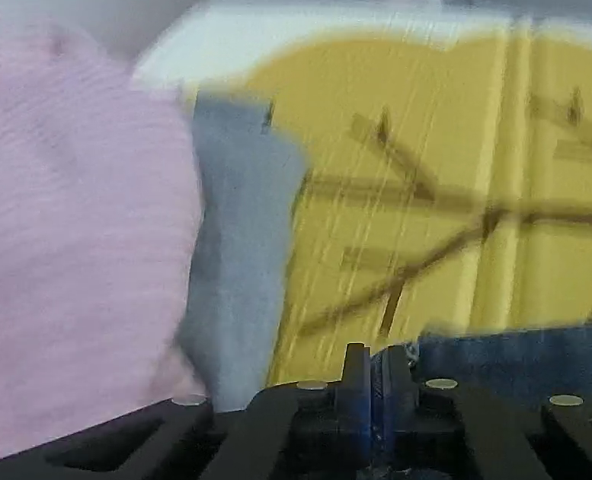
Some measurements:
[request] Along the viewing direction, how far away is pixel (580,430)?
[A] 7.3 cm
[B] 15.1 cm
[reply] A
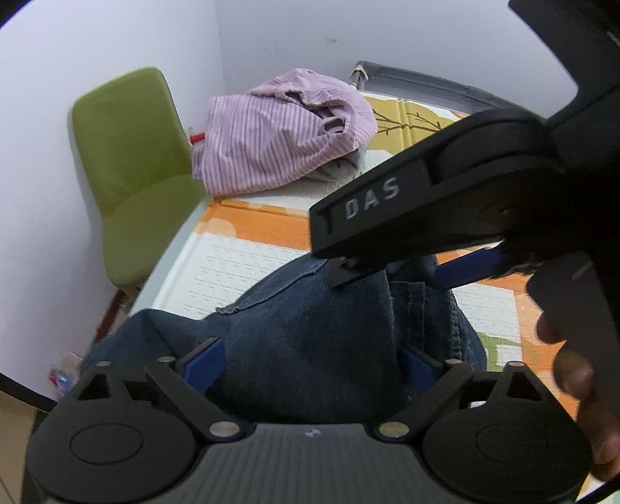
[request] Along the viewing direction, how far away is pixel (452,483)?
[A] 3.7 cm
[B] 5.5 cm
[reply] A
